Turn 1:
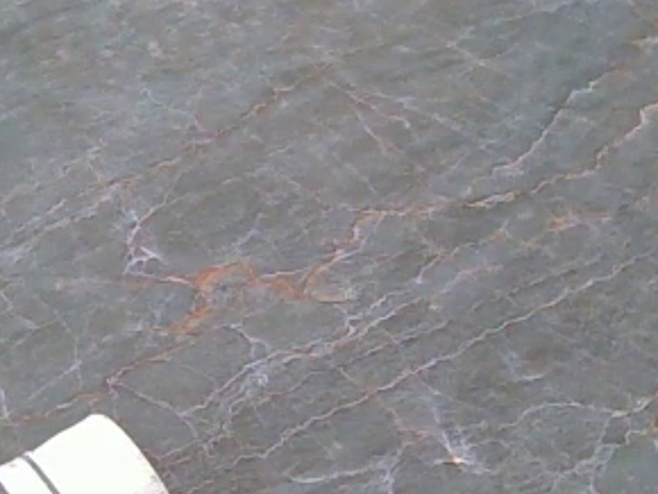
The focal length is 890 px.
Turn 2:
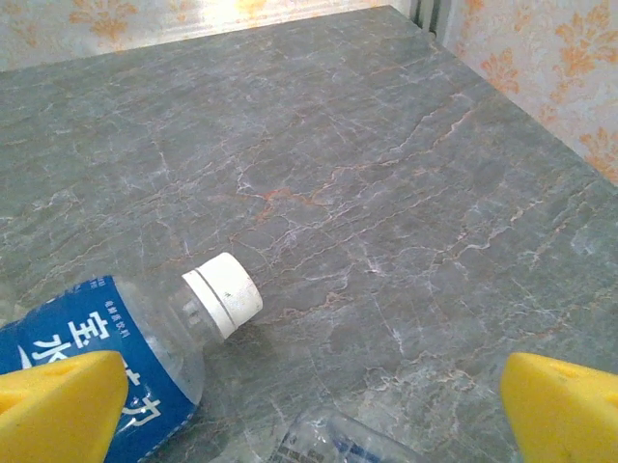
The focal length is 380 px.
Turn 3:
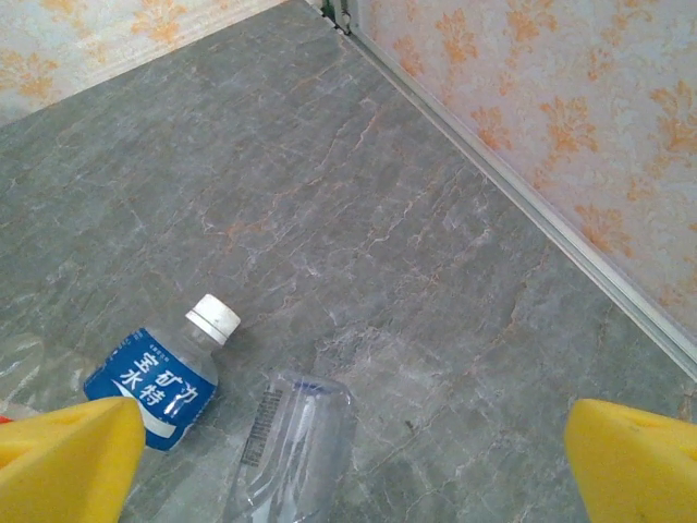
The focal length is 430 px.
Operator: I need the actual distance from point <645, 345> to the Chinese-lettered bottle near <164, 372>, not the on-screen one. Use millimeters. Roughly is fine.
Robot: 308
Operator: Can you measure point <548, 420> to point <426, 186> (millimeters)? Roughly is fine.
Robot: 197
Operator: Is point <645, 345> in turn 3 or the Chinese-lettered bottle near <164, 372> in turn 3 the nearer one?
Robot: Chinese-lettered bottle near <164, 372> in turn 3
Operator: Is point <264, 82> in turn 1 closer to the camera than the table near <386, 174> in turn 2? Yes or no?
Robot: No.
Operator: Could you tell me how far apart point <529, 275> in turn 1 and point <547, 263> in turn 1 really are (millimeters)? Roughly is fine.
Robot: 7
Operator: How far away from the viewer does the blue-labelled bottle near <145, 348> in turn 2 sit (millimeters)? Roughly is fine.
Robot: 118
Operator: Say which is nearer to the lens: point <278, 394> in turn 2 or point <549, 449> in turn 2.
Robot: point <549, 449> in turn 2
